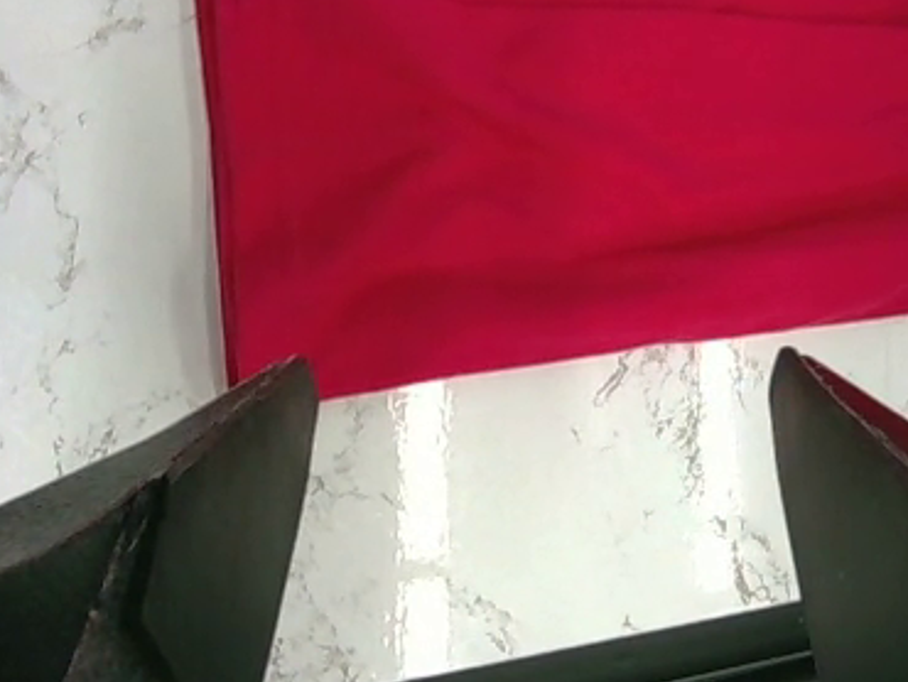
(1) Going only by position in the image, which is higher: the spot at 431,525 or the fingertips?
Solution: the fingertips
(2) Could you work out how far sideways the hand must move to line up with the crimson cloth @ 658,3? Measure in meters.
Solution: right 0.042 m
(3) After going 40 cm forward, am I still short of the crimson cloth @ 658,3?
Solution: nope
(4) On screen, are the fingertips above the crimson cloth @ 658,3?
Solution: nope
